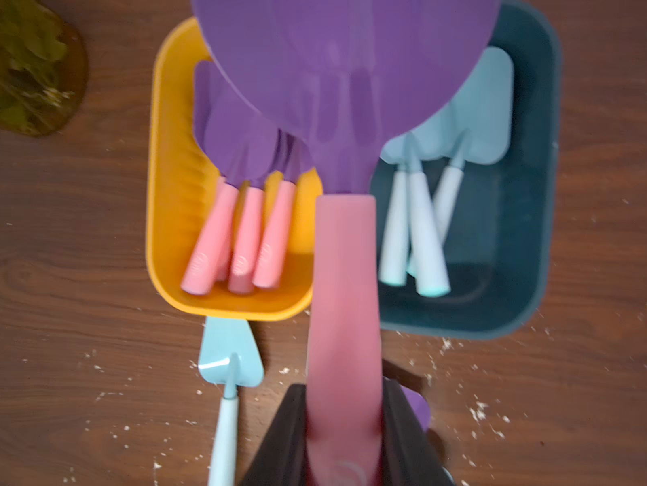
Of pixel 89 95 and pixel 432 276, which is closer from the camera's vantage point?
pixel 432 276

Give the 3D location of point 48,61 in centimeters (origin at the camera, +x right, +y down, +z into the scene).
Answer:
(-31.4, -19.2, 32.1)

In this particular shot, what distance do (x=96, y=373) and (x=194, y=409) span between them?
5.12 inches

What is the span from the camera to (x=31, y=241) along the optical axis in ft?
1.162

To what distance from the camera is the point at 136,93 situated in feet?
1.132

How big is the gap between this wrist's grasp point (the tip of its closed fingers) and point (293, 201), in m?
0.216

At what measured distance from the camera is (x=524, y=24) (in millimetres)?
211

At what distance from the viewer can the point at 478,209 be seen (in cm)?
26.6

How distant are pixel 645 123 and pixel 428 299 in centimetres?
25.9

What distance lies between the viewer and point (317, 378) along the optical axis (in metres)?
0.072

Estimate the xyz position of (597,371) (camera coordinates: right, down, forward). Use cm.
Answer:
(26.0, 11.4, 25.0)

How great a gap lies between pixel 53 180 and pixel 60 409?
261mm

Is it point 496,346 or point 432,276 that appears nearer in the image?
point 432,276

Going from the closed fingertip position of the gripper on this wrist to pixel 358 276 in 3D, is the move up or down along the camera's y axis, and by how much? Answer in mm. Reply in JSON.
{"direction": "up", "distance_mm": 42}

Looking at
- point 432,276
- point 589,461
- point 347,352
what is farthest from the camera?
point 589,461

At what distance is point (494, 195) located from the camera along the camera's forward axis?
263mm

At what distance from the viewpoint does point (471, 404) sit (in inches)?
10.41

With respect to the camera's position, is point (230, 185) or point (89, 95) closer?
point (230, 185)

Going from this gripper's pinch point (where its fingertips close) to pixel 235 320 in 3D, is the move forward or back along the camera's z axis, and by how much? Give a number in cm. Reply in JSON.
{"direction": "forward", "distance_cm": 19.1}

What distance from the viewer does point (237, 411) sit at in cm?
29.4

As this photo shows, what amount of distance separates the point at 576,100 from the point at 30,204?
2.081ft

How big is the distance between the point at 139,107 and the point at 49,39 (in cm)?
10.5

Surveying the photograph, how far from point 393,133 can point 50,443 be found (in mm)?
493

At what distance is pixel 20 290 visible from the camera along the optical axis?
35.2cm

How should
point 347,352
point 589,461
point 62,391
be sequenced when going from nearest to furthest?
point 347,352
point 589,461
point 62,391

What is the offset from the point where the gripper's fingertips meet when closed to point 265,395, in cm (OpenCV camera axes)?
(-6.9, 10.2, 20.1)

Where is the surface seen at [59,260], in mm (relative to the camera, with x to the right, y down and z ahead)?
(-326, 20, 346)
